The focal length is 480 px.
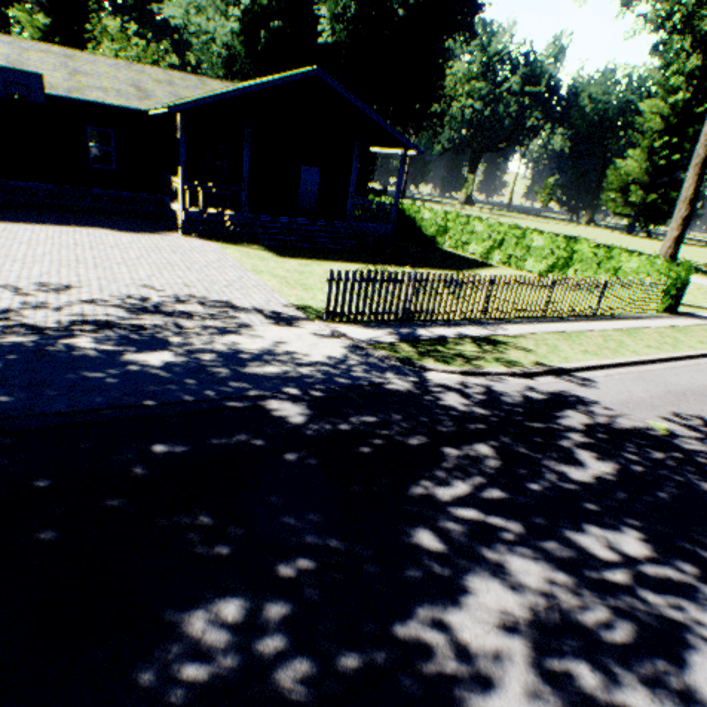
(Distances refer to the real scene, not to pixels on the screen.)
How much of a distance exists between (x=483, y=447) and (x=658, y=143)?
72.9 meters

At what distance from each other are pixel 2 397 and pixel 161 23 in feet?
323

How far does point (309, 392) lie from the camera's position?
7.68 meters

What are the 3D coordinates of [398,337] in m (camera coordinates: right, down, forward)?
(1.02, -0.31, 10.82)

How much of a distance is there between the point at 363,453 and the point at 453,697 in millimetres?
3204

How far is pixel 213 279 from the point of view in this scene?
13876 millimetres

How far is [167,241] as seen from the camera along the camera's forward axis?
18434 millimetres

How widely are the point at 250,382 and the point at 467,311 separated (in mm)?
7547

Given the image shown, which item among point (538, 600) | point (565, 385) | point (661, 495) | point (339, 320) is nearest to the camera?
point (538, 600)

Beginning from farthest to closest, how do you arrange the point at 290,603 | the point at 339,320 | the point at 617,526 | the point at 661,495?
1. the point at 339,320
2. the point at 661,495
3. the point at 617,526
4. the point at 290,603

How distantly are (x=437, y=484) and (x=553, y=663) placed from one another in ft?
7.73

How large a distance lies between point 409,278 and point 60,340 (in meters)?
7.64

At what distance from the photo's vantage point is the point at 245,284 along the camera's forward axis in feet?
45.6

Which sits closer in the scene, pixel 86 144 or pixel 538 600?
pixel 538 600

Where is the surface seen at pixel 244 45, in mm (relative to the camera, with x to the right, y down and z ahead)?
(-8348, -23273, 38369)

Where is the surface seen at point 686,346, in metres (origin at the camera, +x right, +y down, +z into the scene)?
(9.44, -0.13, 13.62)

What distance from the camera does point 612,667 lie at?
146 inches

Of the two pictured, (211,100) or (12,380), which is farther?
(211,100)

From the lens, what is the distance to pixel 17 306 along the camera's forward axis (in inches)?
381

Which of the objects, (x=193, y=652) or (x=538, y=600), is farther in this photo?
(x=538, y=600)

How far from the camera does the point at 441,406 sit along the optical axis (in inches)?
312

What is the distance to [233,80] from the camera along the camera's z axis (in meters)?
42.3

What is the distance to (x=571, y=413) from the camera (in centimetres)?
838
